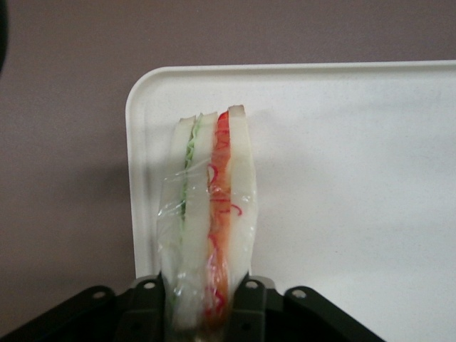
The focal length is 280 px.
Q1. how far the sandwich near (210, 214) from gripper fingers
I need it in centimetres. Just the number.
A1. 5.5

